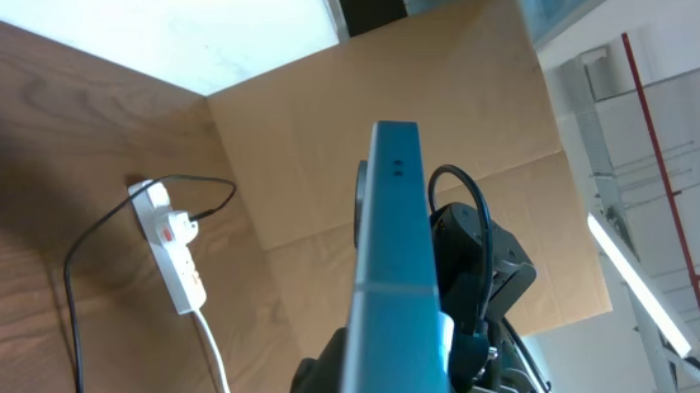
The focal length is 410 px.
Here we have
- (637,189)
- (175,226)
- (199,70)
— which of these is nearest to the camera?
(175,226)

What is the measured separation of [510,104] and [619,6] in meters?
1.34

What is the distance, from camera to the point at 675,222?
2979 mm

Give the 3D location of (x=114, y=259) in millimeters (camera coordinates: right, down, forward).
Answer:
(-300, 81, 540)

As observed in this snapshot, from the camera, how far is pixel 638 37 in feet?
9.23

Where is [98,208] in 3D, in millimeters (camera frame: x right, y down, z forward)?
(-323, 16, 546)

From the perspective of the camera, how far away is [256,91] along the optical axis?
1.03 meters

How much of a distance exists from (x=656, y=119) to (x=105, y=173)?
3.56 m

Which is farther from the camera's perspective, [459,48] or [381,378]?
[459,48]

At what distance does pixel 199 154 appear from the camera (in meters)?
0.90

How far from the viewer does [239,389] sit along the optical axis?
71.9 cm

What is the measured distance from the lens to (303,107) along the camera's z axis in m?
1.02

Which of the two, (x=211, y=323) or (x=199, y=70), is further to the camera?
(x=199, y=70)

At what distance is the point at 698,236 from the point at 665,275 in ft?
1.25

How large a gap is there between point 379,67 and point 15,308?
2.649ft

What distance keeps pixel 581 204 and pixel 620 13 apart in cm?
150.8

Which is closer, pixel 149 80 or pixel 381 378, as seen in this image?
pixel 381 378

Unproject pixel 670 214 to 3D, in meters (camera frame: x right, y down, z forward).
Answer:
(2.452, 0.139, 2.987)

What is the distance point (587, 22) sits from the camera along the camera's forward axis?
6.272 feet

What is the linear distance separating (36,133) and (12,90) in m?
0.05

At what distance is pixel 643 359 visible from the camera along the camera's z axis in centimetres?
344.7

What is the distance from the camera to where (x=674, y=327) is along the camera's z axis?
8.344 ft

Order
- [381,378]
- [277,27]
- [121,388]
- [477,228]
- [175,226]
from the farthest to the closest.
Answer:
[277,27], [175,226], [121,388], [477,228], [381,378]
